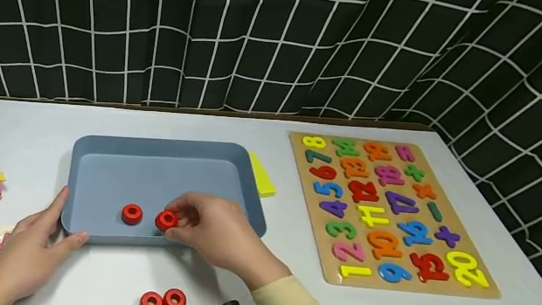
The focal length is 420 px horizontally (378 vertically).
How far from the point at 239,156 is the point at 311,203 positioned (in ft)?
0.430

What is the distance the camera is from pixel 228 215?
0.467m

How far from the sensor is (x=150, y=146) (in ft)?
2.119

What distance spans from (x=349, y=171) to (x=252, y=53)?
26.4 cm

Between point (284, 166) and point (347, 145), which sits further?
point (347, 145)

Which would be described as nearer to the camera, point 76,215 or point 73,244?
point 73,244

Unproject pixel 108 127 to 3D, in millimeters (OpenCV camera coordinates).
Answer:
(-271, -46, 667)

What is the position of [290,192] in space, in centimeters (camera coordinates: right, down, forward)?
(2.7, 6.8, 66.9)

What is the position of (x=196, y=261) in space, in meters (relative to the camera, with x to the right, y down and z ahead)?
(-0.095, 0.157, 0.543)

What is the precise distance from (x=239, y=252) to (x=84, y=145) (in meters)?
0.317

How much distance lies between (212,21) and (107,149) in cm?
26.6

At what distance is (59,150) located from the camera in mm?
596

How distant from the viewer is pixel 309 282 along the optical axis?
0.575 meters

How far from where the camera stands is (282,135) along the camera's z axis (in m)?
0.759

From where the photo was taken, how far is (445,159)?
838 millimetres

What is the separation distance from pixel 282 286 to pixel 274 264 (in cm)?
3.0

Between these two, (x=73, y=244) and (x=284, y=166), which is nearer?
(x=73, y=244)

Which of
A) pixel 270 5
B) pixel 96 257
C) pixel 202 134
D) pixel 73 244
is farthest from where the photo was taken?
pixel 202 134

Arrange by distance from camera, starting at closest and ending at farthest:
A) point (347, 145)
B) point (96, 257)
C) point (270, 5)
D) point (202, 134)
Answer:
point (96, 257) → point (270, 5) → point (202, 134) → point (347, 145)

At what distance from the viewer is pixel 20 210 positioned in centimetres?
50.1

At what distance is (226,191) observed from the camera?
63.8 centimetres

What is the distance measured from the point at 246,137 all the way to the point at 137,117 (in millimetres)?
194

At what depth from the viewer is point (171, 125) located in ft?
2.300
